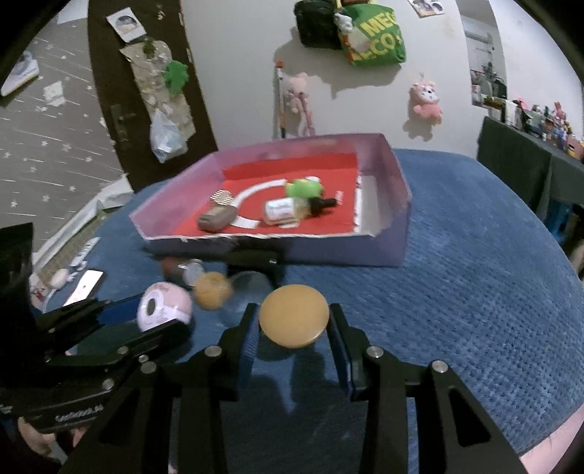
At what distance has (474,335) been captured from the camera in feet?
0.379

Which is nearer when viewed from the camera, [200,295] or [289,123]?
[200,295]

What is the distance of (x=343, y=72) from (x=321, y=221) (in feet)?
4.041

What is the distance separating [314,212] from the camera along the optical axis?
0.253 meters

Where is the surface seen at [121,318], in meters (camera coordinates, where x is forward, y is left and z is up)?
(0.139, 0.141, -0.054)

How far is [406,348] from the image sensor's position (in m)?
0.128

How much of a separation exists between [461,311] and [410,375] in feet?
0.368

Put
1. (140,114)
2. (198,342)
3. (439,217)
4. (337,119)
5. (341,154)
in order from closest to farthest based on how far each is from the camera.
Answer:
(198,342), (439,217), (341,154), (140,114), (337,119)

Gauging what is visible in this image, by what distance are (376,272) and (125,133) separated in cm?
120.5

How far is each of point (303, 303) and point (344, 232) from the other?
0.399 ft

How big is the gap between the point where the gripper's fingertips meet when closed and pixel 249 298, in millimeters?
38

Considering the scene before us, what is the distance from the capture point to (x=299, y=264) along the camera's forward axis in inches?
8.28

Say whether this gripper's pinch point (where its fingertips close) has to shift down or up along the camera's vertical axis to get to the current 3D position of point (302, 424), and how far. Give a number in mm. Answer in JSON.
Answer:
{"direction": "down", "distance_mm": 67}

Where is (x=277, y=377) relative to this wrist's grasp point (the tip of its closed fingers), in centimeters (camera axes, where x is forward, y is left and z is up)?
(0.4, 1.1, -4.7)

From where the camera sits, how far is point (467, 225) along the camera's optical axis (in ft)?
0.661

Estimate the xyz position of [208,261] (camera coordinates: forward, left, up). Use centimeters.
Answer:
(23.9, 9.4, -1.0)

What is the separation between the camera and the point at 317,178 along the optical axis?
342mm

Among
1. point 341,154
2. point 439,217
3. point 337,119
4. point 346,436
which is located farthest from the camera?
point 337,119

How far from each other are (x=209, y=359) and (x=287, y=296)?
0.196 feet

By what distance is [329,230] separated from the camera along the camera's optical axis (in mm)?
233

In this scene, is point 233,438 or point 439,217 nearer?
point 233,438

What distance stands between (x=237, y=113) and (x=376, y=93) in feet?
2.971

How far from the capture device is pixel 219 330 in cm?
17.1

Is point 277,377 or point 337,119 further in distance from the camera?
point 337,119

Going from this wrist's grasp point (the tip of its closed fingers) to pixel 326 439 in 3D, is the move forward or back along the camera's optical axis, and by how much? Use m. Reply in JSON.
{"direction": "back", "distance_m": 0.033}

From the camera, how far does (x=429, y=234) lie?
205 millimetres

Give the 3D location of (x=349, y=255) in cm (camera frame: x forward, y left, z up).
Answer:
(18.3, -4.8, -0.2)
